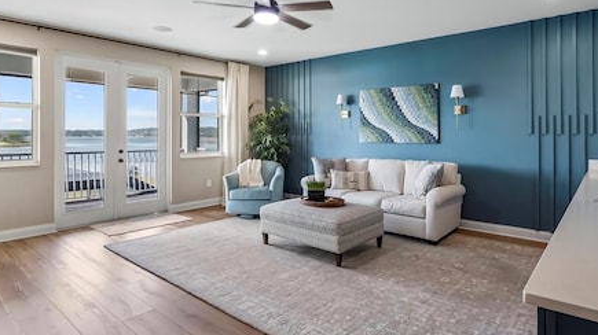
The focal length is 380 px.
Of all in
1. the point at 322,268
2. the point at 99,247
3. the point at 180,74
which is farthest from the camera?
the point at 180,74

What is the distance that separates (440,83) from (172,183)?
417 centimetres

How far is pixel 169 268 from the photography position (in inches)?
138

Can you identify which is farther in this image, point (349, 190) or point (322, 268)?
point (349, 190)

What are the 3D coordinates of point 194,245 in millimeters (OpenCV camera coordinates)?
(-1096, 827, 4223)

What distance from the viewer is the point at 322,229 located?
3466 mm

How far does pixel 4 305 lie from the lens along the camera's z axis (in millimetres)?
2863

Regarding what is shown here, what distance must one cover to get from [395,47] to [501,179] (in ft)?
7.60

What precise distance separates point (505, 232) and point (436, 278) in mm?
1848

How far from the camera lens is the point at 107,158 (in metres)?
5.41

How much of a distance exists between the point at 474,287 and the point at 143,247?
3.23 metres

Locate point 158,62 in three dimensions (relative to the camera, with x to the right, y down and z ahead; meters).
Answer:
(-2.03, -1.54, 5.82)

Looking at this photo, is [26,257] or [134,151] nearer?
[26,257]

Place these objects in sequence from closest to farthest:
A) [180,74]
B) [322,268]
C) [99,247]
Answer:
[322,268] < [99,247] < [180,74]

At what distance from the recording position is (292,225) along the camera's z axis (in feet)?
12.3

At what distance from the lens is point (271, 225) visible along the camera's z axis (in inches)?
156

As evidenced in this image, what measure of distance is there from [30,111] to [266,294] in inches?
152

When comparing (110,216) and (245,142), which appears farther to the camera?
(245,142)

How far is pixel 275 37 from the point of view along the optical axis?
5055 millimetres

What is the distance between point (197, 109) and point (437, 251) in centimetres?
445

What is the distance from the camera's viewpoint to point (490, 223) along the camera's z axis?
14.8ft

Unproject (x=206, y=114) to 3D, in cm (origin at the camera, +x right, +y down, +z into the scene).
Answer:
(-150, -88, 652)

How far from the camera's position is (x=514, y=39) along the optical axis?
421cm
